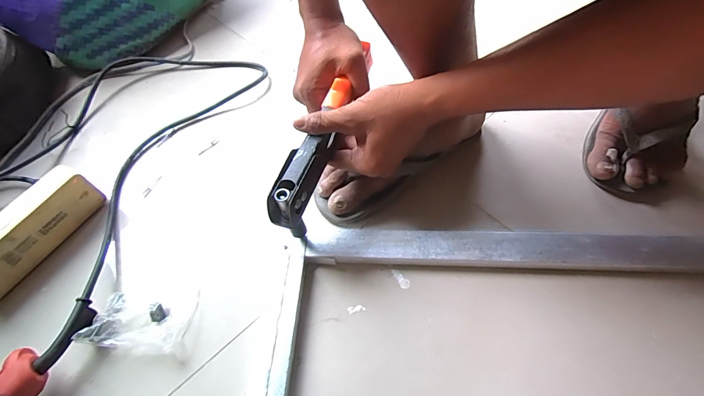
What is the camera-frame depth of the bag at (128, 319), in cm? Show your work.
Edge pixels: (72, 337), (187, 350)
Real span across the line of sight ≈ 11.7 cm
Apparent span = √((187 - 72)² + (350 - 337)²) = 116 px
Focal length ≈ 360 px
Distance from the camera = focal length × real span / apparent span = 360 × 11.7 / 116 = 36.3 cm
